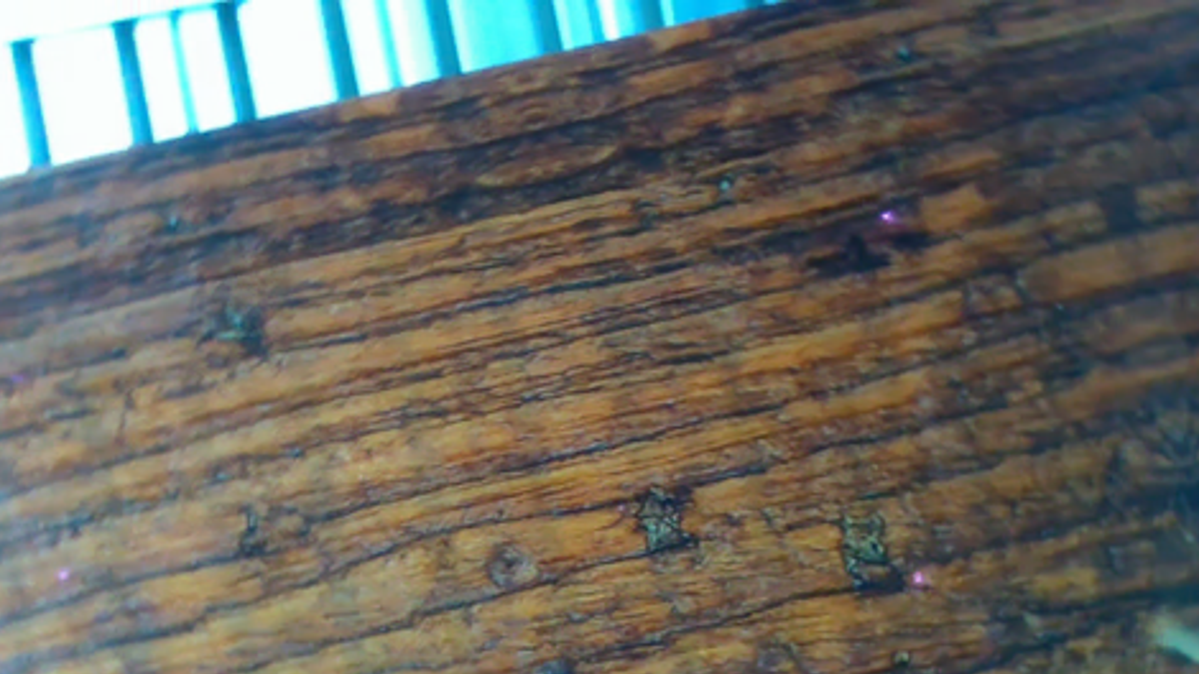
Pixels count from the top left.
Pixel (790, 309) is 0.0 cm above the table.
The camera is 43.3 cm above the table.
